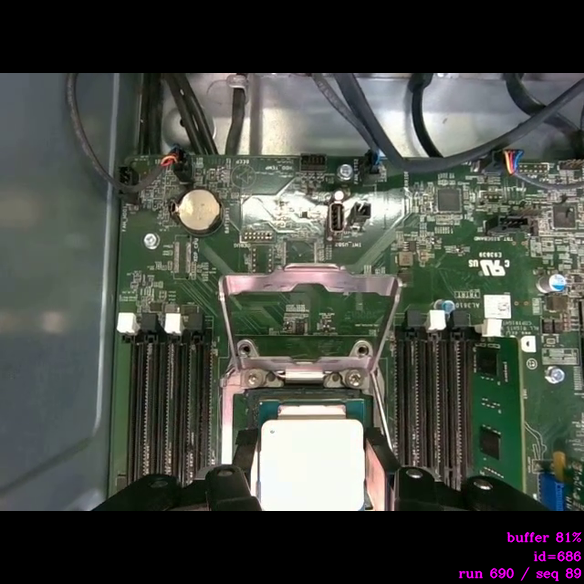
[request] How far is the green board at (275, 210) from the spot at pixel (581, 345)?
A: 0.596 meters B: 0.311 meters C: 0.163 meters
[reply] C
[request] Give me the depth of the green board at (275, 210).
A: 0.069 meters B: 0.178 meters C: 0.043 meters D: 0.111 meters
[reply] B
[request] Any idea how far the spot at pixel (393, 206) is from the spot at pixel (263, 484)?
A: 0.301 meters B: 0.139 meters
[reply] B
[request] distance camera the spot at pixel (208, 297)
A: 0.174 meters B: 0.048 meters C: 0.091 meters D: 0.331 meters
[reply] A
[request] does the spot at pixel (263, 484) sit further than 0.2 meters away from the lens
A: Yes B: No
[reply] B
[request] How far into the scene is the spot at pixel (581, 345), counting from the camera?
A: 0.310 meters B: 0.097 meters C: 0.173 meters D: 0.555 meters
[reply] C
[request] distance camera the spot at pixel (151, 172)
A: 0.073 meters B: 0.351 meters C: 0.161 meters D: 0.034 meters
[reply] C
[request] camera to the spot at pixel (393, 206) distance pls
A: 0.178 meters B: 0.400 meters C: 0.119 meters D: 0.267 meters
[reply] A
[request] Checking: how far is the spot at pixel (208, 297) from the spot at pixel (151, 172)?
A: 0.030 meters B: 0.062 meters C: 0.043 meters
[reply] B
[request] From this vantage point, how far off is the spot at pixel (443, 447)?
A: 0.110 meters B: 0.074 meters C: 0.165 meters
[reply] C
